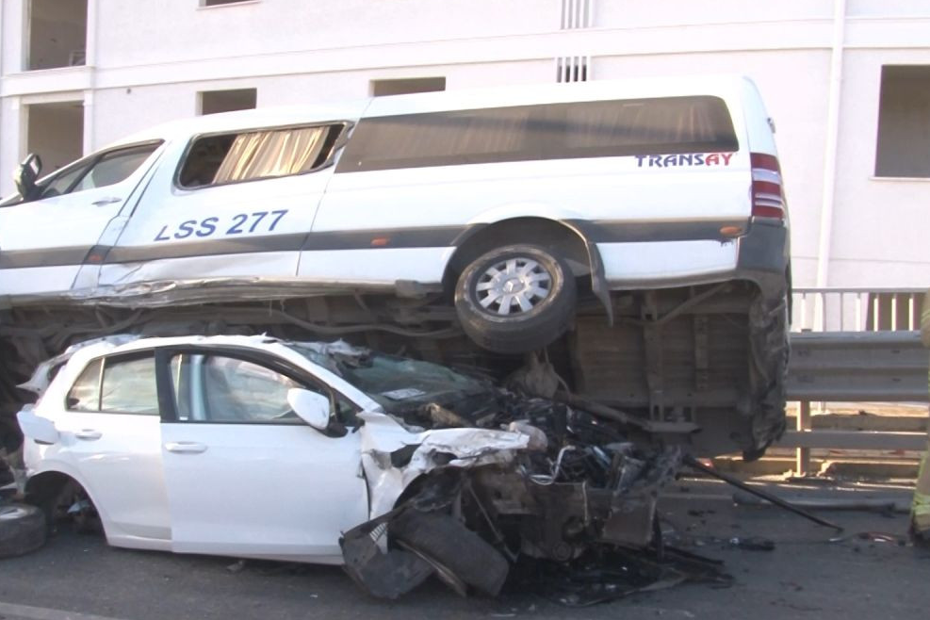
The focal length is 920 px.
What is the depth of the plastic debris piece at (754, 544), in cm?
601.2
